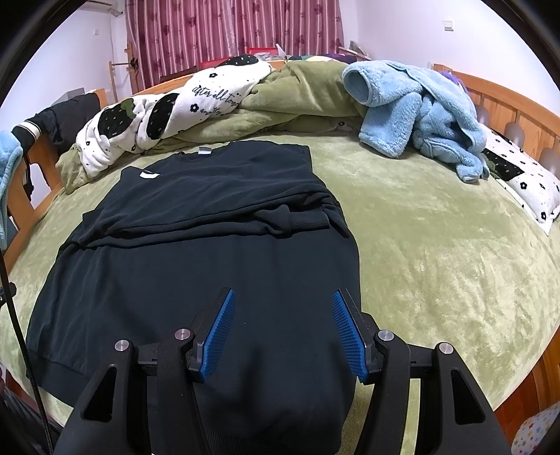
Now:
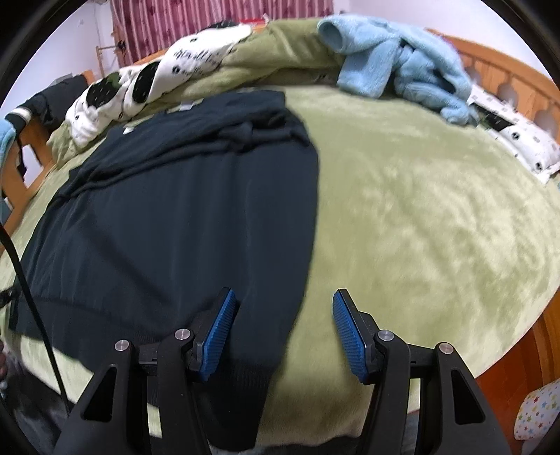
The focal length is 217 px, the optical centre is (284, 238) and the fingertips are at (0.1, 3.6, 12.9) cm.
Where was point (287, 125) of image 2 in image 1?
[325, 209]
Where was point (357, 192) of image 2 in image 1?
[393, 295]
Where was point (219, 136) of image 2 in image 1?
[255, 216]
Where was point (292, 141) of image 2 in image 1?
[331, 229]
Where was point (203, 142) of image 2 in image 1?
[237, 221]
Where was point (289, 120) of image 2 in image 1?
[326, 202]
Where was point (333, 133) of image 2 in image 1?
[364, 212]
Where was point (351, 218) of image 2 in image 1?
[388, 325]
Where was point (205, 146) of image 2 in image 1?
[240, 226]
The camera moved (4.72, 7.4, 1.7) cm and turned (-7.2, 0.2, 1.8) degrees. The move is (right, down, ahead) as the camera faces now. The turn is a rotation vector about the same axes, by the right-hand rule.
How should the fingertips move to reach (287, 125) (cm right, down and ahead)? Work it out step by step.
In image 1: (325, 209)
Lens distortion: too large to triangulate
Estimated depth ≈ 26.6 cm
Right of the camera ≈ 0.5 cm
Down from the camera ≈ -15.4 cm
Offset = (right, down, depth) − fingertips = (0.5, -15.4, 26.6) − (0.1, 3.6, 12.9) = (0.4, -19.0, 13.7) cm
If I closed now, would that point be between the fingertips? no
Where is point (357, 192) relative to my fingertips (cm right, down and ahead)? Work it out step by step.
In image 1: (393, 295)
Lens distortion: too large to triangulate
Estimated depth ≈ 19.3 cm
Right of the camera ≈ 6.9 cm
Down from the camera ≈ -4.3 cm
Offset = (right, down, depth) − fingertips = (6.9, -4.3, 19.3) − (0.1, 3.6, 12.9) = (6.8, -7.9, 6.4) cm
If I closed now, would that point be between the fingertips? no
